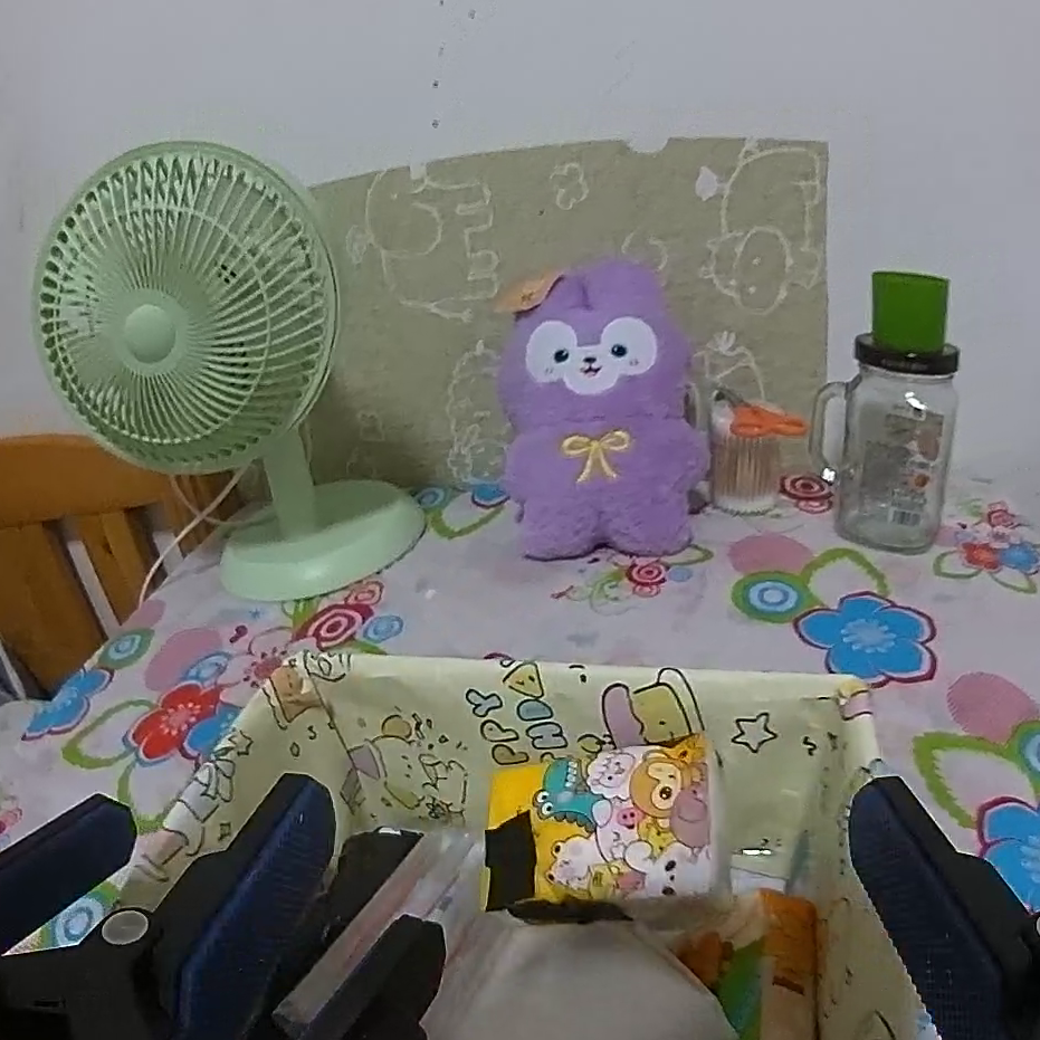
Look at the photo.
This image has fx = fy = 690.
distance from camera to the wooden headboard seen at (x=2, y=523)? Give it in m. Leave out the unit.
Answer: 0.63
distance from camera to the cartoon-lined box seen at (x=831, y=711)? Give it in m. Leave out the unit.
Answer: 0.19
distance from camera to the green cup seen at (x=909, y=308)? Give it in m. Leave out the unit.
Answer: 0.36
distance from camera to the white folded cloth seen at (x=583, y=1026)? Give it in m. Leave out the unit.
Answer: 0.15
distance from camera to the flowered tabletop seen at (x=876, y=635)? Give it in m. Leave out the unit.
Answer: 0.37
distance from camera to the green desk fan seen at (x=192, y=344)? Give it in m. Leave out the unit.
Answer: 0.32
